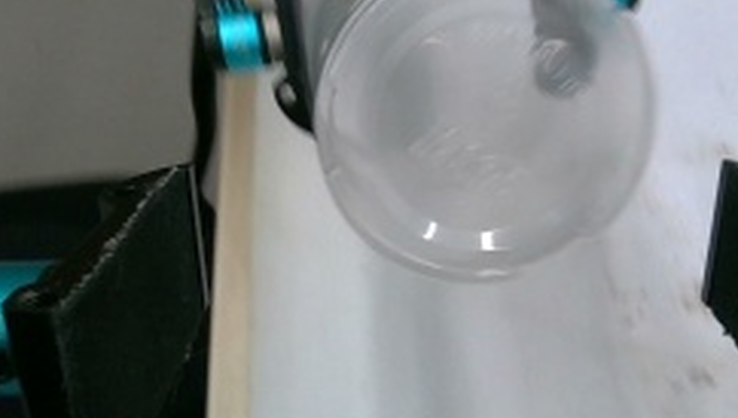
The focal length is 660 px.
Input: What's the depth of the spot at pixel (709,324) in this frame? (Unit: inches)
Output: 9.7 inches
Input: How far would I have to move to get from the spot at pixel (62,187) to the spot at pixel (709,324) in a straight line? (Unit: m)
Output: 0.479 metres
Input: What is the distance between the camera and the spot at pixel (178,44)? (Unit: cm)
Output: 122.2 centimetres
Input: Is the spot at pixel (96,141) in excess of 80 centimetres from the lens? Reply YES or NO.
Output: YES
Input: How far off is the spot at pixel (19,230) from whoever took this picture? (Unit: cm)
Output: 46.0 centimetres
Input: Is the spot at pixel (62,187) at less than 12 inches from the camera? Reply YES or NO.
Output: NO
